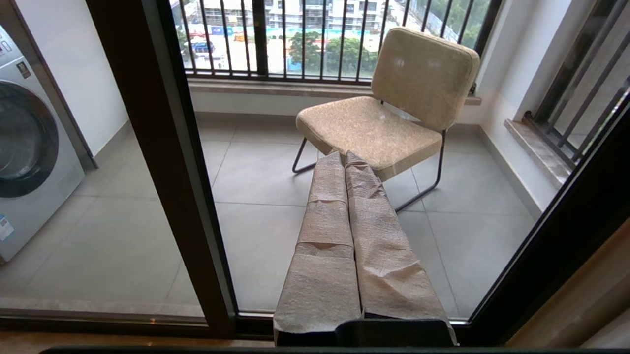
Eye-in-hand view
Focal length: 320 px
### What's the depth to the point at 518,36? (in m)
1.863 metres, roughly.

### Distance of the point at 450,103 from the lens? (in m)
The point at 450,103 sits about 1.517 metres away.

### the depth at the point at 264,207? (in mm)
Estimated at 1714 millimetres.

